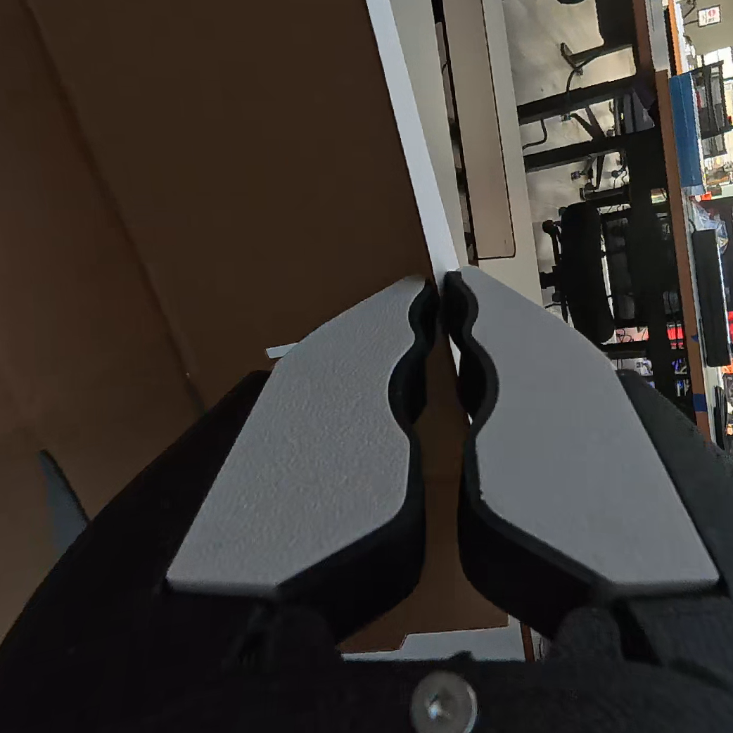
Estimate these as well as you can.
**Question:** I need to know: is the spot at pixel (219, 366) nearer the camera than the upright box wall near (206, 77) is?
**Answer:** Nope.

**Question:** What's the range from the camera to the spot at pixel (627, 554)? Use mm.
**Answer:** 66 millimeters from the camera.

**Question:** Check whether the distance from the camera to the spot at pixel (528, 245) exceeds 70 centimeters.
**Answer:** Nope.

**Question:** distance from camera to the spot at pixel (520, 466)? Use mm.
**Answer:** 77 millimeters.

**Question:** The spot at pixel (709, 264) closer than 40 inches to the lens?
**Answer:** Nope.

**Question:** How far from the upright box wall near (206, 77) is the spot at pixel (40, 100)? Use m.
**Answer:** They're about 0.053 meters apart.

